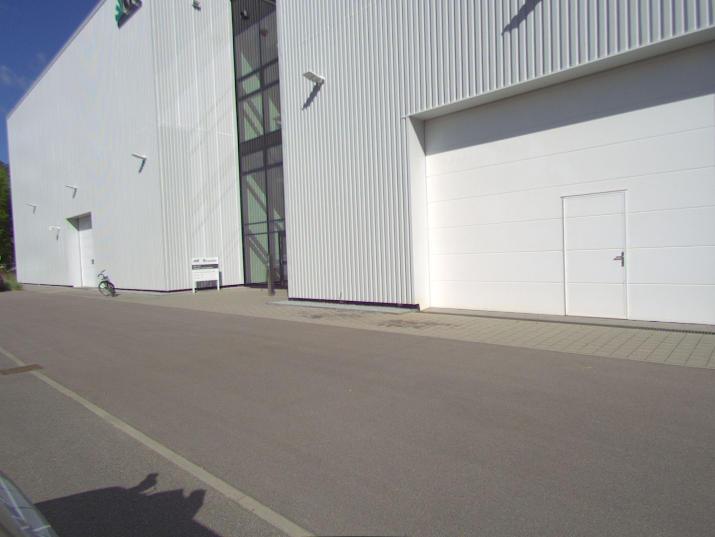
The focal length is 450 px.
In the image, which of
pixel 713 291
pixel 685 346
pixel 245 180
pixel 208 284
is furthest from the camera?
pixel 245 180

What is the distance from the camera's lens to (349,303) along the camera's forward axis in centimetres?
1184

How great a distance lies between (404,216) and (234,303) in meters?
7.36

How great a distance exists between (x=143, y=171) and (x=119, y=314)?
918 cm

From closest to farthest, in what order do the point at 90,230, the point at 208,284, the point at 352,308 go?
the point at 352,308 < the point at 208,284 < the point at 90,230

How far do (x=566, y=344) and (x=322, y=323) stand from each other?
16.4 ft

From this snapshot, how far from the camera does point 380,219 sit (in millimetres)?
10876

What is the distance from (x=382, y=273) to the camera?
10857mm

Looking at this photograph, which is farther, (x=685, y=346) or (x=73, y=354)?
(x=73, y=354)

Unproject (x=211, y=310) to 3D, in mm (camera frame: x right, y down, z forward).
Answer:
(-4281, 1196, 13096)

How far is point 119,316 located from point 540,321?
11.5m

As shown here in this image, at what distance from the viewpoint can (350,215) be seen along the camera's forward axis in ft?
37.7

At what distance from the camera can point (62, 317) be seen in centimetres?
1376

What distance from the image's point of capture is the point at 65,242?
95.9ft

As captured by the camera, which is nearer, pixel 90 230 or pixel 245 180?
pixel 245 180

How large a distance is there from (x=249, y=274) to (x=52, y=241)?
18456 mm

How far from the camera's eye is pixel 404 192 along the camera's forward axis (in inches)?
406

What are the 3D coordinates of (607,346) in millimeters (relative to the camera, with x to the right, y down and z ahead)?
(3452, 1040, 6128)

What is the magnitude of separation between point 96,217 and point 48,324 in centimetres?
1469

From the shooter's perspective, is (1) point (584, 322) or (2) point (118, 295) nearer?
(1) point (584, 322)

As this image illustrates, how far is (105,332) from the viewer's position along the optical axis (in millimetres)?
10306

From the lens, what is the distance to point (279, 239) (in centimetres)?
1971

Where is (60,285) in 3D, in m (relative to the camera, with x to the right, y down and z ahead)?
(-20.21, 1.14, 30.40)
